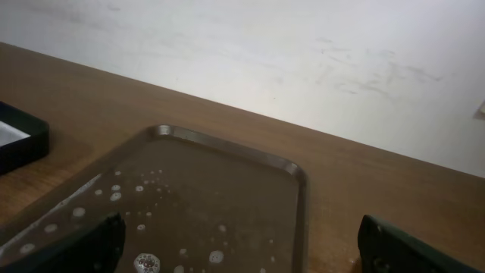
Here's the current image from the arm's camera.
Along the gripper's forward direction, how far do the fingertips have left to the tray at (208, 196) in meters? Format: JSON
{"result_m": 0.207}
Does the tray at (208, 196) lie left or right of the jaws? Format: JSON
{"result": "left"}
